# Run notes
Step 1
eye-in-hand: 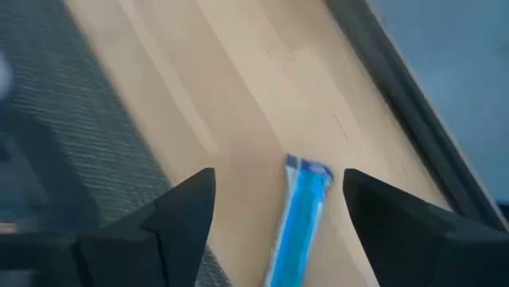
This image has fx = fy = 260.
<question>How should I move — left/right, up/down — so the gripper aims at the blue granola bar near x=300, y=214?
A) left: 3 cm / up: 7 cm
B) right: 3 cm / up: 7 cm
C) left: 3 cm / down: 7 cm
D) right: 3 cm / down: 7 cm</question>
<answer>D</answer>
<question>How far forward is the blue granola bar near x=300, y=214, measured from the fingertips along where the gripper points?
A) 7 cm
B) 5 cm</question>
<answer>A</answer>
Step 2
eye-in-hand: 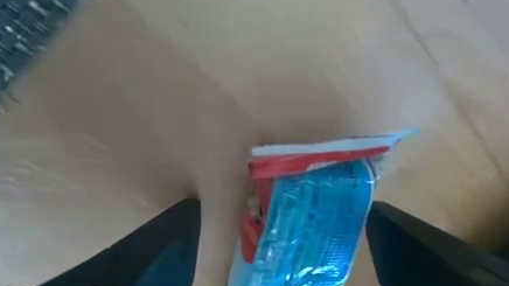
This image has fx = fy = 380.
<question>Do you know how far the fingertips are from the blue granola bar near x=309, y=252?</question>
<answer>1 cm</answer>
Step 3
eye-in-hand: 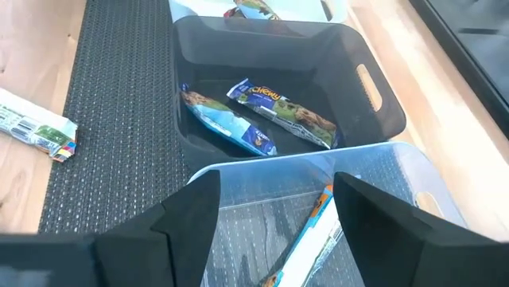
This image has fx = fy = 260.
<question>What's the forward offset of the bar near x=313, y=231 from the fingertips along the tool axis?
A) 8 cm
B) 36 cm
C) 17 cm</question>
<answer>A</answer>
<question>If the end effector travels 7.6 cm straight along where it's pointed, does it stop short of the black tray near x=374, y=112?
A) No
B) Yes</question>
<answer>B</answer>
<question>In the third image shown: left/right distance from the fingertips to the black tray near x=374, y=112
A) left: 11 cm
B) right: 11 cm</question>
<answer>B</answer>
